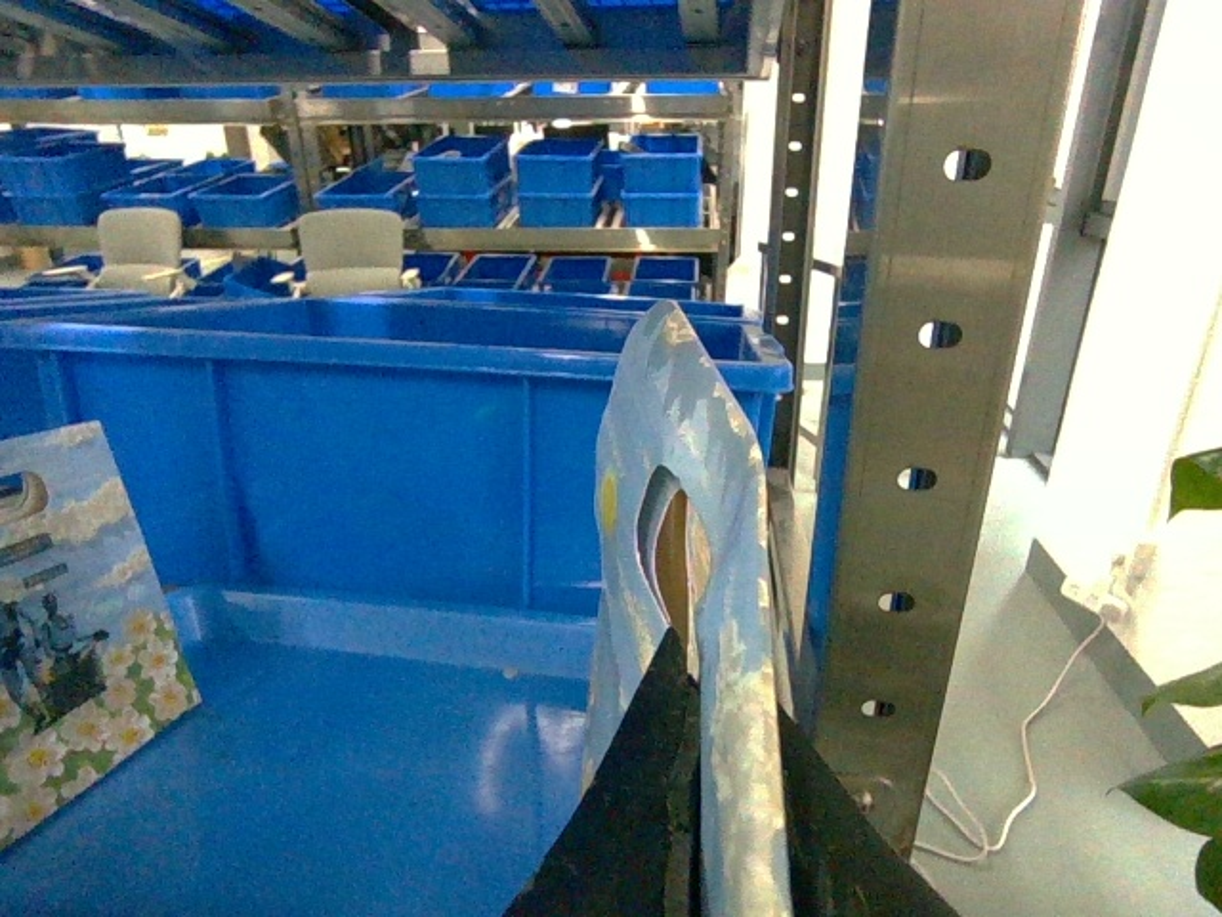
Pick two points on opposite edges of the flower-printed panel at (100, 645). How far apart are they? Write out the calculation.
True size: about 15.9 cm
Endpoints: (100, 426), (100, 778)
Apparent size = 778 - 426 = 352 px
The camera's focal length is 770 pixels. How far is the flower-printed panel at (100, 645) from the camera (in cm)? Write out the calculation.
Depth = focal length * true size / apparent size = 770 * 15.9 / 352 = 34.8 cm
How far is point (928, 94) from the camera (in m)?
0.216
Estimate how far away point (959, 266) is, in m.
0.233
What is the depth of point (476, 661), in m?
0.446
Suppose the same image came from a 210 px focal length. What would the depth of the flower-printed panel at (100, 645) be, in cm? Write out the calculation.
Depth = focal length * true size / apparent size = 210 * 15.9 / 352 = 9.5 cm
